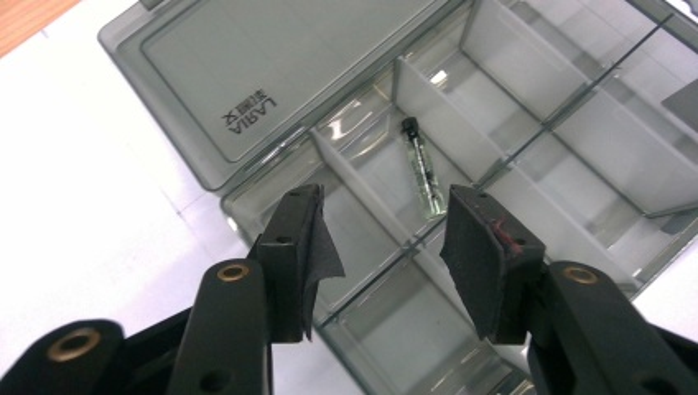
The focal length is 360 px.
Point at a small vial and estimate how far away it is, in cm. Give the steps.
Position in the image: (427, 185)
Edge pixels: (410, 117), (436, 216)
Apparent size = √((436 - 410)² + (216 - 117)²) = 102 px
Real size ≈ 5.0 cm
Distance from the camera = focal length · real size / apparent size = 360 · 5.0 / 102 = 17.6 cm
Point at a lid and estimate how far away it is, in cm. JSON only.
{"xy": [231, 65], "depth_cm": 20.3}
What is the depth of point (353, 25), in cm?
20.3
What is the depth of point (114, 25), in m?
0.215
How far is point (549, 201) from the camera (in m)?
0.134
